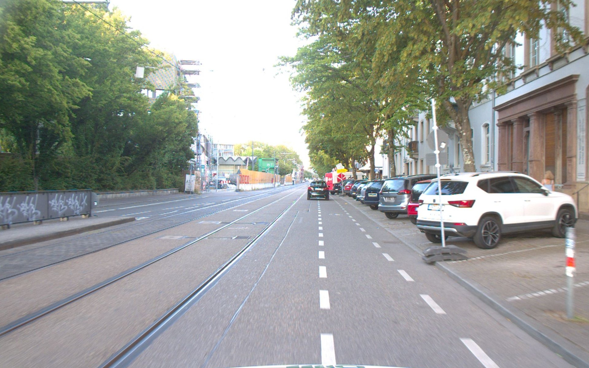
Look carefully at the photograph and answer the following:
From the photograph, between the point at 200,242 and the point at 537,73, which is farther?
the point at 537,73

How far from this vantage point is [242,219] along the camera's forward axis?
59.8ft

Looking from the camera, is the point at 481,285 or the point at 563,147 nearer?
the point at 481,285

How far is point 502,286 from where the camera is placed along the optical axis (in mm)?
6836

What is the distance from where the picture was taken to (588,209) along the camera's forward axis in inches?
645

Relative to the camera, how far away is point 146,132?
41.1 m

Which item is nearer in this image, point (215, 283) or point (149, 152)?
point (215, 283)

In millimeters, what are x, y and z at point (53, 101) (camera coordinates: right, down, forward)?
(-11664, -3815, 24092)

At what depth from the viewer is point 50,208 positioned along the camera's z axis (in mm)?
15426

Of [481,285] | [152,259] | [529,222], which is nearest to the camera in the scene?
[481,285]

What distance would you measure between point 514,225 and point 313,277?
5.89 meters

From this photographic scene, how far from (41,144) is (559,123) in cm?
2829

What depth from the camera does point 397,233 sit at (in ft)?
46.6

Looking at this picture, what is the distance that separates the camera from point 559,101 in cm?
1837

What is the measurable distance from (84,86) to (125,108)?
27.5ft

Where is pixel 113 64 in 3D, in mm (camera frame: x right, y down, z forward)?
(-12932, -8188, 35682)

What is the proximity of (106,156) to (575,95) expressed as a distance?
3022cm

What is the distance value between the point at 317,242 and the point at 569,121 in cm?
1113

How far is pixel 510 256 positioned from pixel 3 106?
23.2 meters

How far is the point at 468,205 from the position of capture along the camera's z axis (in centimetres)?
1073

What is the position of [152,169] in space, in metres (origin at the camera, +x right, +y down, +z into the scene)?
(-13.14, -1.27, 46.17)

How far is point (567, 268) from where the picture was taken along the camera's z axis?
7.90 metres

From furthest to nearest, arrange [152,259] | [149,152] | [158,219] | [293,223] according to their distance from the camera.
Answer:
[149,152], [158,219], [293,223], [152,259]
